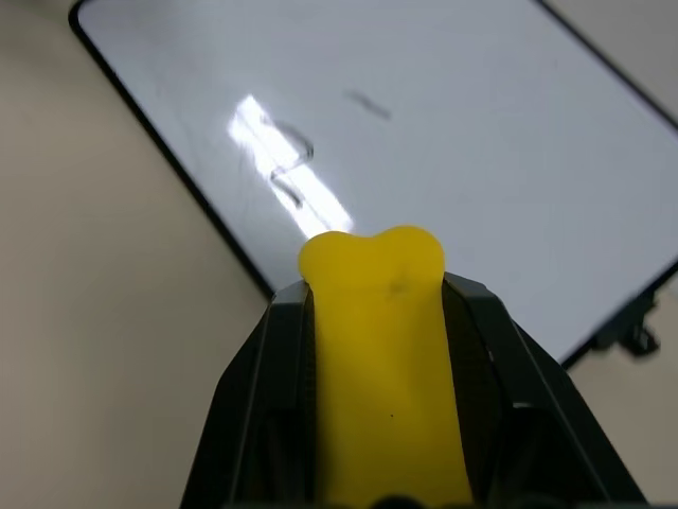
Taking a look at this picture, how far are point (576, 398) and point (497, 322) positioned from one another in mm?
16

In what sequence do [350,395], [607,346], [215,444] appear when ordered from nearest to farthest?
1. [215,444]
2. [350,395]
3. [607,346]

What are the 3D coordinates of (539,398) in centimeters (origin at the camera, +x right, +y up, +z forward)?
(3.0, -2.1, 6.1)

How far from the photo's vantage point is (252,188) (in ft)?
0.62

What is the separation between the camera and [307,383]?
0.222ft

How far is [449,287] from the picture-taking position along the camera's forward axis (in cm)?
8.8

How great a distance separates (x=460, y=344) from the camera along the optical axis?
0.258 feet

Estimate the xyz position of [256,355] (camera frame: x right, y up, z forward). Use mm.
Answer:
(-13, -17, 69)

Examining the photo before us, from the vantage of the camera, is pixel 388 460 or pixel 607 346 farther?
pixel 607 346

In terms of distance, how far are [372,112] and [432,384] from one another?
153 millimetres

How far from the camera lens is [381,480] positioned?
0.07m

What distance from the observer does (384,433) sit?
79 millimetres

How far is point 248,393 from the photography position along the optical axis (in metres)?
0.06

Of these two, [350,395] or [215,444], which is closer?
[215,444]

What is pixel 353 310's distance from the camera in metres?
0.09

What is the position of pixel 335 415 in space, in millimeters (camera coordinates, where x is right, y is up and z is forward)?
(0, -31, 80)

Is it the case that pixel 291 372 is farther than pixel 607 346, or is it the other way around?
pixel 607 346

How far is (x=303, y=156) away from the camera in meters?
0.20

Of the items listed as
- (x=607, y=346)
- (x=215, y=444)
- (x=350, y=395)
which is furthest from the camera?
(x=607, y=346)

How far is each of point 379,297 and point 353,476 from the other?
3.6cm

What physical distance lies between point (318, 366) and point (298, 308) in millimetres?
14

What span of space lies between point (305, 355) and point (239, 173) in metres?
0.14
